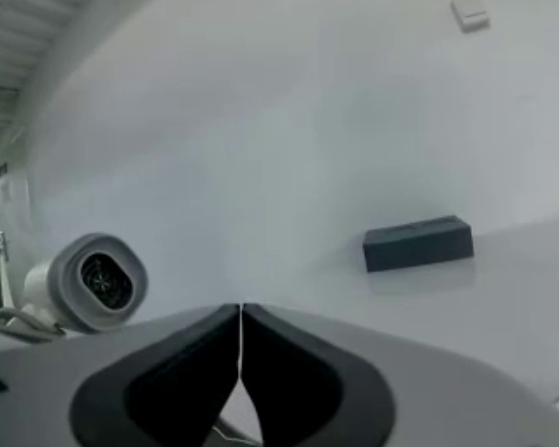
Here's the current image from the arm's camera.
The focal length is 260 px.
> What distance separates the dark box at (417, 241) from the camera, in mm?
580mm or so.
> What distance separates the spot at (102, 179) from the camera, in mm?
1197mm or so.
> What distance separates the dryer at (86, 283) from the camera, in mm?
146mm or so.
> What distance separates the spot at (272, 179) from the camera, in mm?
839mm or so.
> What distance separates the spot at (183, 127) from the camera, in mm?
939mm or so.
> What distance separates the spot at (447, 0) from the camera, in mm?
534mm or so.
